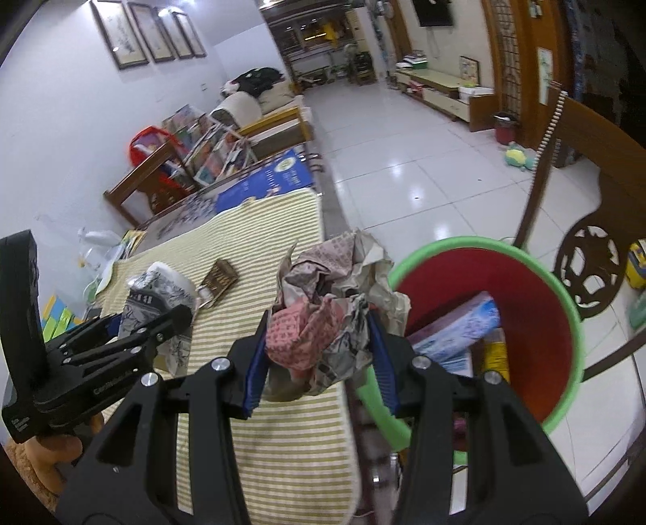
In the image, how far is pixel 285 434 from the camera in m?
0.222

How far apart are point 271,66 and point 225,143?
2255 mm

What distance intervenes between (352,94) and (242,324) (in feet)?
14.208

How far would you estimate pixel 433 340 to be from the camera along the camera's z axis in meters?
0.287

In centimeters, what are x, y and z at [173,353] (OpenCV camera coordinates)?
(-11.3, 7.6, 15.4)

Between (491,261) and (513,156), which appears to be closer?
(491,261)

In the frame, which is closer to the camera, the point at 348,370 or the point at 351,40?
the point at 348,370

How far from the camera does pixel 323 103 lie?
3.652m

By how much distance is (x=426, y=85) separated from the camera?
7.287 feet

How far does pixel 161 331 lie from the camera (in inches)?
5.23

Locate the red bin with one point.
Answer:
(561, 299)

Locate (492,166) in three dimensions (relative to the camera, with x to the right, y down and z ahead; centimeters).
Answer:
(127.0, -64.7, 144.6)

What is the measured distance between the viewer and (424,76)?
221.8 cm

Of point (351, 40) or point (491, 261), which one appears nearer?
point (491, 261)

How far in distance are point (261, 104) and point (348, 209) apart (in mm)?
2223

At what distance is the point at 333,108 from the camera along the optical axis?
3266 millimetres

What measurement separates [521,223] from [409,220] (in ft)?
3.295

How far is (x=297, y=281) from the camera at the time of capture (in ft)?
0.403
